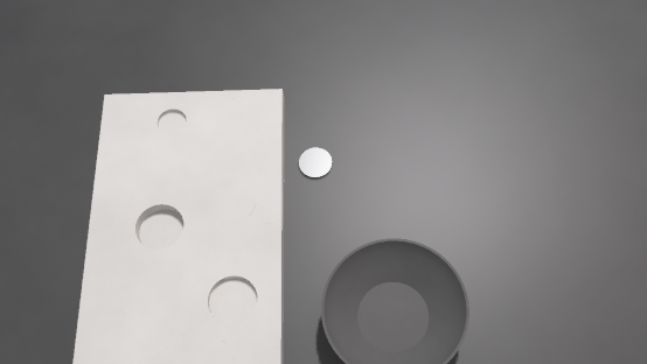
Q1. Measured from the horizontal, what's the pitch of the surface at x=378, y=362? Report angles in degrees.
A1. 45

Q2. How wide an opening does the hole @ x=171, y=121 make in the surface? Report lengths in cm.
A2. 2

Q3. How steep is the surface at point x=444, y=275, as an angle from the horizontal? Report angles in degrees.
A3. 52

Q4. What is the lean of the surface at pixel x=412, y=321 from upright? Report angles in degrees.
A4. 90

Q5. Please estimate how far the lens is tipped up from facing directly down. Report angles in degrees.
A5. 26

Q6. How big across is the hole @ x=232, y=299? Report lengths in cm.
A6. 3

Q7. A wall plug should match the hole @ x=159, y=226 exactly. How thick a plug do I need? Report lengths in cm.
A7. 3

